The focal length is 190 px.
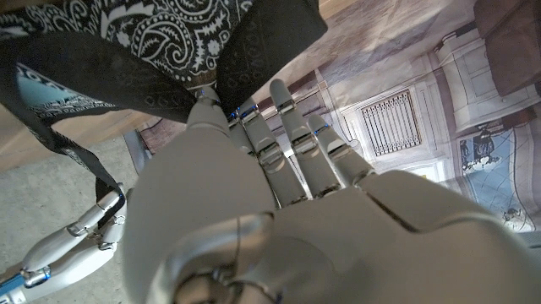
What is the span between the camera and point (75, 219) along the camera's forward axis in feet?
2.366

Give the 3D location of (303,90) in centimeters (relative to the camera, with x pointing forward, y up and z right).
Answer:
(68.6, 22.1, 13.7)

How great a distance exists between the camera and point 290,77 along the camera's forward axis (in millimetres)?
696

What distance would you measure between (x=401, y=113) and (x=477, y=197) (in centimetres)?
39.3

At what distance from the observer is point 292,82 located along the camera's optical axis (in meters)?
0.697

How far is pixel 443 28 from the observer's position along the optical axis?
544mm

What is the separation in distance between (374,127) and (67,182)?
117.0 centimetres

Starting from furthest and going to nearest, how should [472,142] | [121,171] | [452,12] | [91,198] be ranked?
[121,171]
[91,198]
[472,142]
[452,12]

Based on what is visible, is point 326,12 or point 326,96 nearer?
point 326,12

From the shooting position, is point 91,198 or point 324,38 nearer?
point 324,38

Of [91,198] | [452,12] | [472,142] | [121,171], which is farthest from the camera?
[121,171]

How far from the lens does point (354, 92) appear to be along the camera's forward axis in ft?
2.084

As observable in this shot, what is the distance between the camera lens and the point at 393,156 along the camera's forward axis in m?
0.688

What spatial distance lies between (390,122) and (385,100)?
75 millimetres

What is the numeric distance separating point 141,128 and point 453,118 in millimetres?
1279

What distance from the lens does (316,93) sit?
0.671 m

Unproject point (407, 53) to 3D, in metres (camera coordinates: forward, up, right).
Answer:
(0.573, 0.289, 0.429)

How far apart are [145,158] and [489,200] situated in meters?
1.456

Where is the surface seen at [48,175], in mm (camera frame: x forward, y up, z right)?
(687, -62, -795)

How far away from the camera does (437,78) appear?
1.860ft

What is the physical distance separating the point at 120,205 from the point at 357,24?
2.560ft

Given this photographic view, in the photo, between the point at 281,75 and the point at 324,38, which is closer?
the point at 324,38

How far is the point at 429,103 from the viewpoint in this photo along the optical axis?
58.8 cm
